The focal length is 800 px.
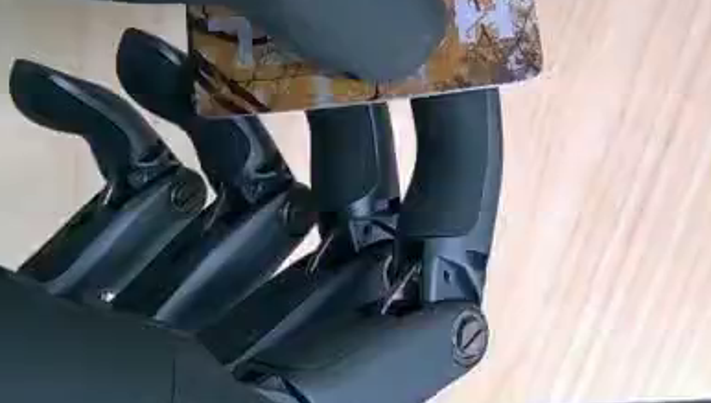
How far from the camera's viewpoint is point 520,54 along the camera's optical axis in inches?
4.79

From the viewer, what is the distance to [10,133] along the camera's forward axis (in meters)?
0.204

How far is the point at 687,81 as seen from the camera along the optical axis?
22.5 centimetres

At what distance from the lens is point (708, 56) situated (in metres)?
0.222

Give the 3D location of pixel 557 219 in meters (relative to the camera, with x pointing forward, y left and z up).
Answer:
(0.240, -0.062, -0.005)

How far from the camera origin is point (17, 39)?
195mm

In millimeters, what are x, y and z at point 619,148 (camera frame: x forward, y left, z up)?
(231, -79, 16)

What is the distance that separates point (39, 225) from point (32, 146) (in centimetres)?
2.2

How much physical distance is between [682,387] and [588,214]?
0.103 meters

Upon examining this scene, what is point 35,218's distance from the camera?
0.702 ft

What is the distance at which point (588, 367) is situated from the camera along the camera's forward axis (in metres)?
0.278

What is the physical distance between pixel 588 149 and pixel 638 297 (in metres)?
0.068

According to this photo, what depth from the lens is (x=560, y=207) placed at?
0.778ft

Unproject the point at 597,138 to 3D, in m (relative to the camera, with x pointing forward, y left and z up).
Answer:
(0.228, -0.071, 0.018)

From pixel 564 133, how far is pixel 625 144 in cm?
2.2

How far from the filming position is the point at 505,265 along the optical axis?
24.3cm
